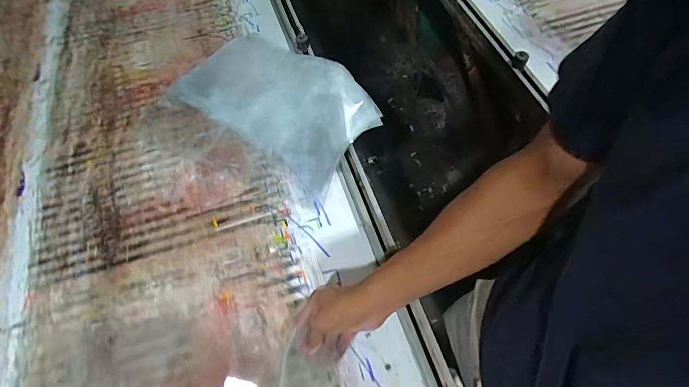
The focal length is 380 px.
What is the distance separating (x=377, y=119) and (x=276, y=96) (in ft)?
0.80

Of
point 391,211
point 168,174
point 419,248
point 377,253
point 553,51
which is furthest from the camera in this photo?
point 391,211

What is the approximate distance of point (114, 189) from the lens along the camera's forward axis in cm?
75.4

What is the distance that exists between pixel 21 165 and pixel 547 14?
126.1cm

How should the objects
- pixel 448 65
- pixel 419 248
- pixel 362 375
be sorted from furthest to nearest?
pixel 448 65 > pixel 362 375 > pixel 419 248

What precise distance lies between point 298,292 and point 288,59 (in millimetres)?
568

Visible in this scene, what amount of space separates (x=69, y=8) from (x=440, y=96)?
54.85 inches

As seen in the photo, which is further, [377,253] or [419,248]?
[377,253]

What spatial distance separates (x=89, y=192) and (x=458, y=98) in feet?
4.94

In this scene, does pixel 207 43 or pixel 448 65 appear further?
pixel 448 65

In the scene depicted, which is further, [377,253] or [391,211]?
[391,211]

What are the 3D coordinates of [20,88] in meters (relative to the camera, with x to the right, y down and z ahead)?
(-0.761, -0.247, 0.891)

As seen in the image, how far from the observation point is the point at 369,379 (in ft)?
1.87

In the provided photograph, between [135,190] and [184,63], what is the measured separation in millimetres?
367

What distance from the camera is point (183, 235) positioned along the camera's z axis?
2.306ft

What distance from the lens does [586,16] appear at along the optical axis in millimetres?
947

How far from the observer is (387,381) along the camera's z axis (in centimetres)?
56.7

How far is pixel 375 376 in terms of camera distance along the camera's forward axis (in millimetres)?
570

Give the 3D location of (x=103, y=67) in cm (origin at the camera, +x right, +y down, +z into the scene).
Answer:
(-58.9, -30.8, 92.6)

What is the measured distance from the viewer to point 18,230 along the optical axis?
0.72 meters

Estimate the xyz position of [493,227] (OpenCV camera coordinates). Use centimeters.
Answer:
(16.0, 3.7, 40.8)

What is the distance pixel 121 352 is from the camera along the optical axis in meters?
0.60

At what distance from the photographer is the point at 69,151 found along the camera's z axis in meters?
0.80
